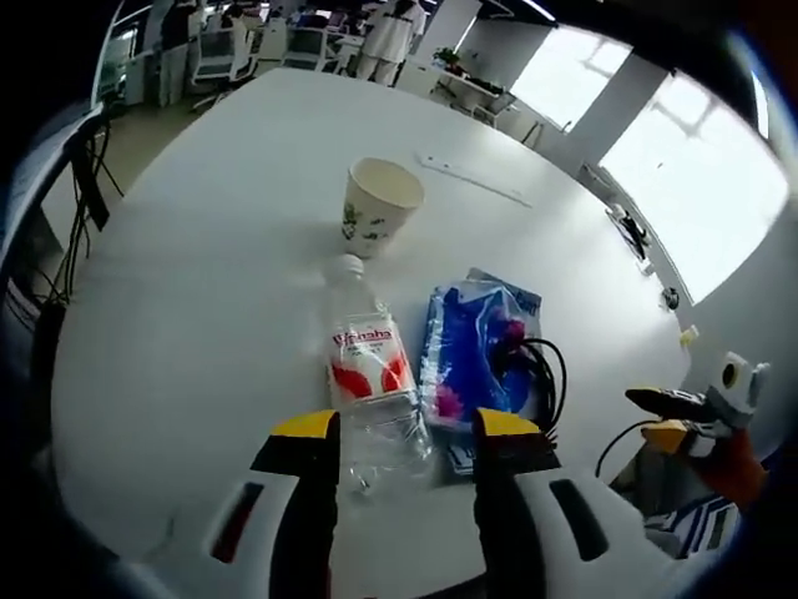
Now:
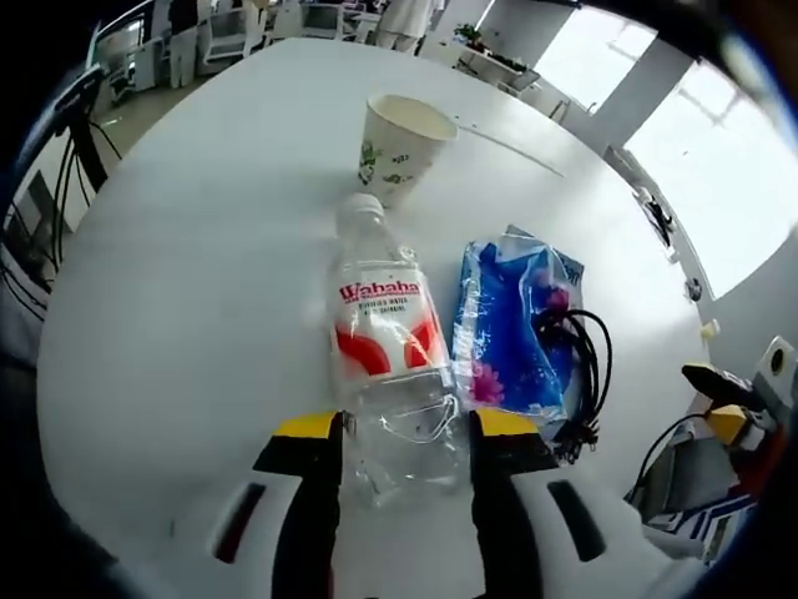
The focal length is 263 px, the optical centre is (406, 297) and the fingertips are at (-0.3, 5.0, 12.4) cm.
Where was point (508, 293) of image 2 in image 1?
[467, 329]
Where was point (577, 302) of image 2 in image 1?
[535, 330]
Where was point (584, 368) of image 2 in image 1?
[540, 386]
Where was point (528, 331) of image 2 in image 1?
[482, 360]
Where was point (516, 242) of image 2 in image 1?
[476, 286]
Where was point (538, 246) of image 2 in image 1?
[495, 287]
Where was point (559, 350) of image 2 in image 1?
[515, 373]
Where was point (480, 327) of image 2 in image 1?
[443, 358]
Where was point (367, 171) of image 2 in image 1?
[349, 229]
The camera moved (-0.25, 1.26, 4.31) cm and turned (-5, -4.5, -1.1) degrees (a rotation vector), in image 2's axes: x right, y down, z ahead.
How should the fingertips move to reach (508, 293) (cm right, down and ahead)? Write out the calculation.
Match in image 1: (467, 329)
Lens distortion: too large to triangulate
Estimated depth ≈ 18.2 cm
Right of the camera ≈ 7.4 cm
Down from the camera ≈ -0.3 cm
Offset = (right, down, depth) - fingertips = (7.4, -0.3, 18.2) - (-0.3, 5.0, 12.4) = (7.7, -5.3, 5.8) cm
Between the fingers? no
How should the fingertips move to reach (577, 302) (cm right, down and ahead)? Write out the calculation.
Match in image 1: (535, 330)
Lens distortion: too large to triangulate
Estimated depth ≈ 23.0 cm
Right of the camera ≈ 17.7 cm
Down from the camera ≈ 0.5 cm
Offset = (right, down, depth) - fingertips = (17.7, 0.5, 23.0) - (-0.3, 5.0, 12.4) = (18.0, -4.5, 10.6) cm
Between the fingers? no
